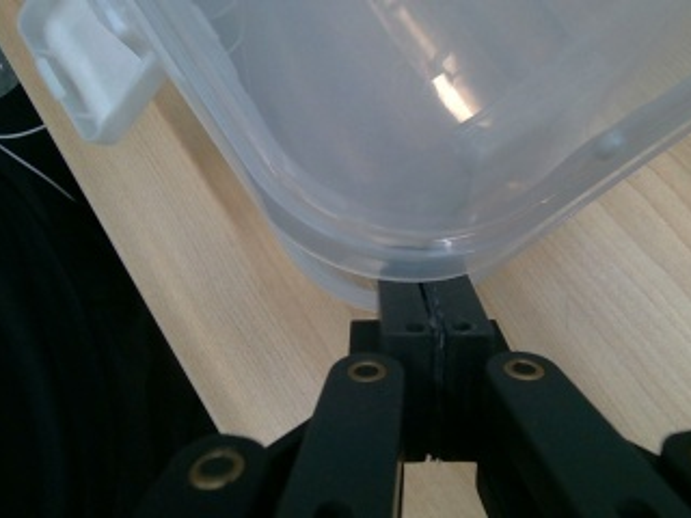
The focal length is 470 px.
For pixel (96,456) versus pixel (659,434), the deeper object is pixel (96,456).
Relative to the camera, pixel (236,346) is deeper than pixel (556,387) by 166 mm.
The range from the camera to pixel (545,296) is 215 mm.
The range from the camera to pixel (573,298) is 213 mm.
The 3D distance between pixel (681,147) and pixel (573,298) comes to 96 mm.
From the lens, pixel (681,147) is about 222 mm away.
